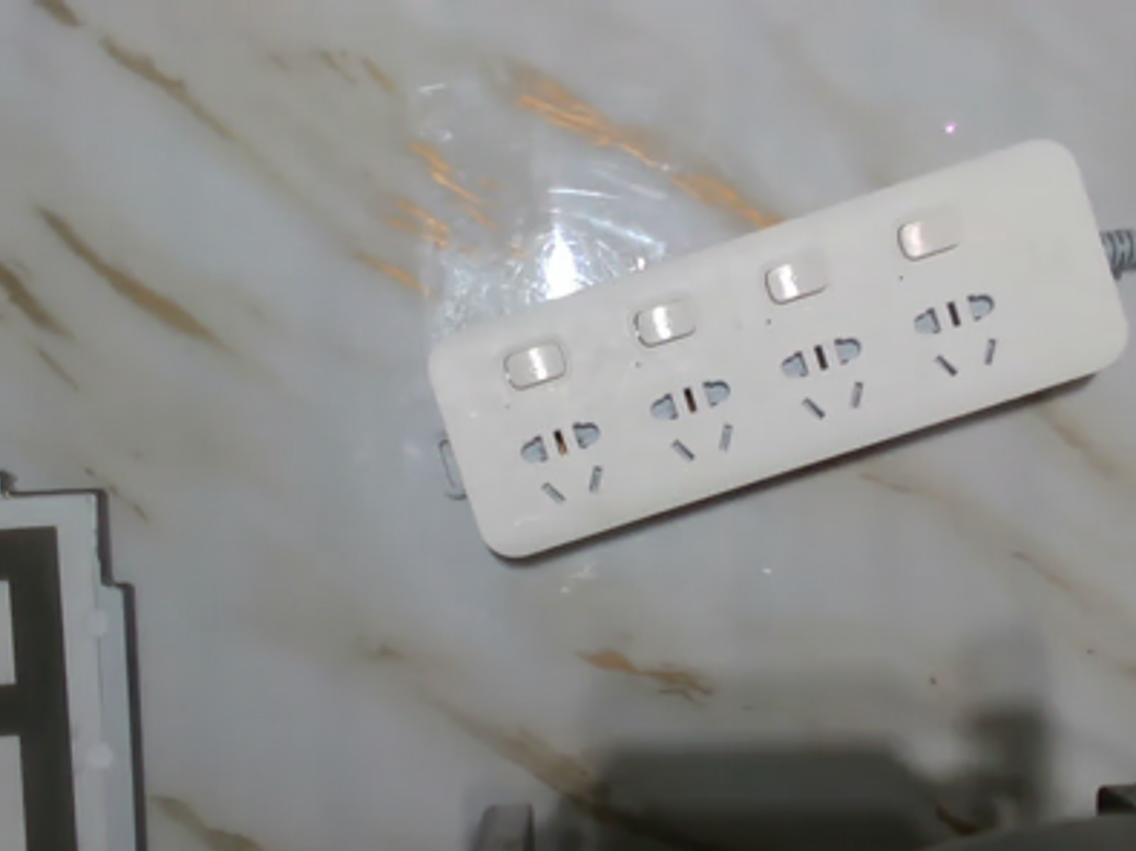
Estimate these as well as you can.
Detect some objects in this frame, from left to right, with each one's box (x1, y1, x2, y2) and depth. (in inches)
clear plastic bag: [403, 66, 774, 342], 16.7 in
white power strip: [429, 141, 1127, 558], 15.6 in

